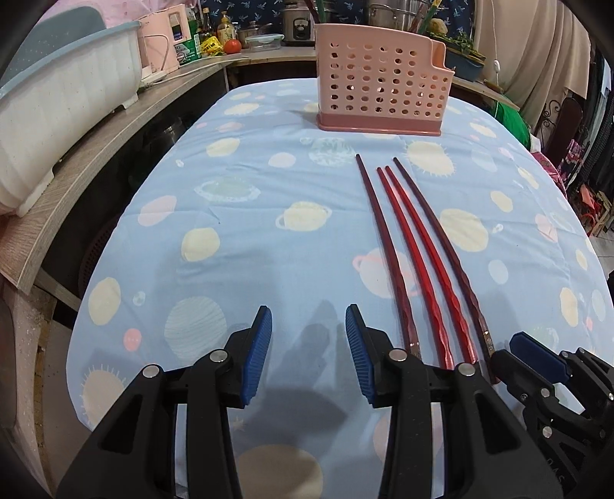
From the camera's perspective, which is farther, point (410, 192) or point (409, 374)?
point (410, 192)

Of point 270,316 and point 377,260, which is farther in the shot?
point 377,260

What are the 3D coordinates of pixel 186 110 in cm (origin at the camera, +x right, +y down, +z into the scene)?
(-34.8, -39.6, 52.5)

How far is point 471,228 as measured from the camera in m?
0.182

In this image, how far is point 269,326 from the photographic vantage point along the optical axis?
120 mm

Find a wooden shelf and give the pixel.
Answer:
(96,161)

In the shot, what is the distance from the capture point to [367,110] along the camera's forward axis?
258 millimetres

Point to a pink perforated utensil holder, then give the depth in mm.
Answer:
[380, 85], 226 mm

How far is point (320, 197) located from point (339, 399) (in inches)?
6.34

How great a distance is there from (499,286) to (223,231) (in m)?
0.236

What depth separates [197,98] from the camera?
1.748ft

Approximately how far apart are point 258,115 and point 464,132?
0.344m

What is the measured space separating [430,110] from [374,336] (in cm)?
31.2

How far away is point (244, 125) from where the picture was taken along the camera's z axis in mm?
304

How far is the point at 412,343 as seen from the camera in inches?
5.04

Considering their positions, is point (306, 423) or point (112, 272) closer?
point (306, 423)

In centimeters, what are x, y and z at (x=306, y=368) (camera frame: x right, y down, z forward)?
(-0.1, 7.0, 12.6)

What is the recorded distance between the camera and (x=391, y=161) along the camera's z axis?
9.40 inches

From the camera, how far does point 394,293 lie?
0.151 metres

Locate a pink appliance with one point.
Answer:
(161, 38)

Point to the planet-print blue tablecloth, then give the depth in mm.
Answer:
(269, 230), 186 mm

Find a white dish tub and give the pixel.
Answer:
(58, 115)
